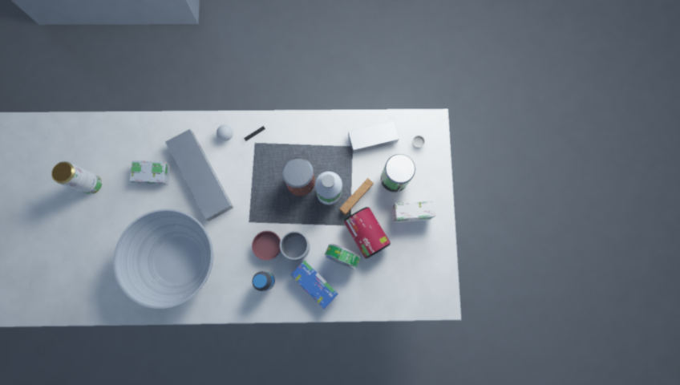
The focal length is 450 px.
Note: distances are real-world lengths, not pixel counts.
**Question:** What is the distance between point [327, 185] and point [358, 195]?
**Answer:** ~14.0 cm

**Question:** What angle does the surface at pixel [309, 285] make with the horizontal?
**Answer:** ~0 degrees

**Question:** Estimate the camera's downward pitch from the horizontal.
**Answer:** ~79 degrees

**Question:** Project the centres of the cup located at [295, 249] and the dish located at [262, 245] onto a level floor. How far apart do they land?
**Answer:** ~7.2 cm

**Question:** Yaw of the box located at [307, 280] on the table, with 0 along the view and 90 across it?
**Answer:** ~50 degrees

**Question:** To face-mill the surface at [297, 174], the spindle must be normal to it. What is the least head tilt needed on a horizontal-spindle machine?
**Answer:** ~90 degrees

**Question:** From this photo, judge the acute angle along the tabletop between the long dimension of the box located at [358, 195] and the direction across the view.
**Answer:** ~48 degrees

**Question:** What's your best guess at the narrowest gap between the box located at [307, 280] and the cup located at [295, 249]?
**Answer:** ~0.7 cm

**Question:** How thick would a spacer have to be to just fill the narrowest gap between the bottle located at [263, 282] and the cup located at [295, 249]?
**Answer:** ~5.6 cm

